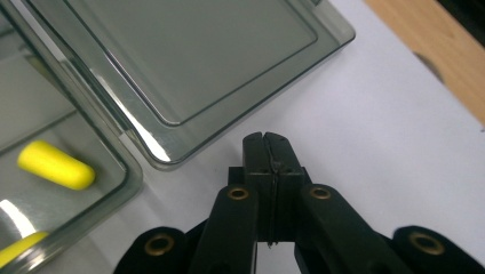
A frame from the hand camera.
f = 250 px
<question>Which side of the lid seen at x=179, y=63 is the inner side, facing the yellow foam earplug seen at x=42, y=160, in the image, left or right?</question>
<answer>left</answer>
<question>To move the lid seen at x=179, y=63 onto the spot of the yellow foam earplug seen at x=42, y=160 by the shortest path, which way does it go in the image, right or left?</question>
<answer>left</answer>
